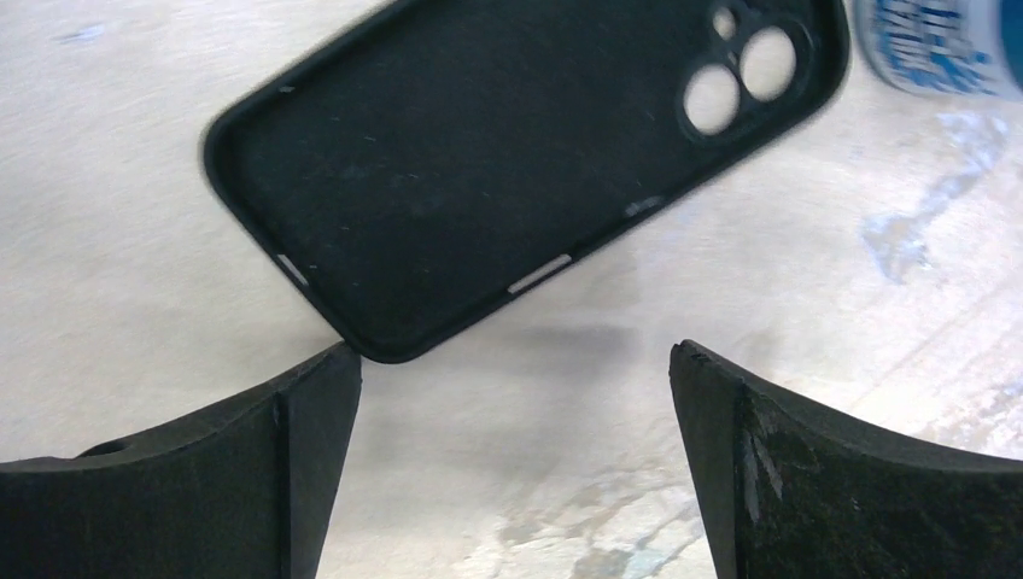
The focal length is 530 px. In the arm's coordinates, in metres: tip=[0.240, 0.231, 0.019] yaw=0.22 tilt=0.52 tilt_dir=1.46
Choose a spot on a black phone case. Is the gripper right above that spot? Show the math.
Black phone case: pixel (519, 169)
Where the gripper would land: (509, 334)
Offset right in the image ≈ 0.003 m
Offset up in the image ≈ 0.050 m
Image right, in the arm's axes = (cos(yaw), sin(yaw)) = (cos(0.22), sin(0.22)) = (0.976, 0.218)
Image up, in the arm's axes = (-sin(yaw), cos(yaw)) = (-0.218, 0.976)
Move = offset right × image right + offset up × image up = 0.003 × (0.976, 0.218) + 0.050 × (-0.218, 0.976) = (-0.008, 0.049) m
Target = tip + move = (0.240, 0.231) + (-0.008, 0.049) = (0.232, 0.280) m
Length of the move = √((-0.008)² + 0.049²) = 0.050 m
Lined up (within 0.02 m)? 0.050 ≥ 0.02, so no
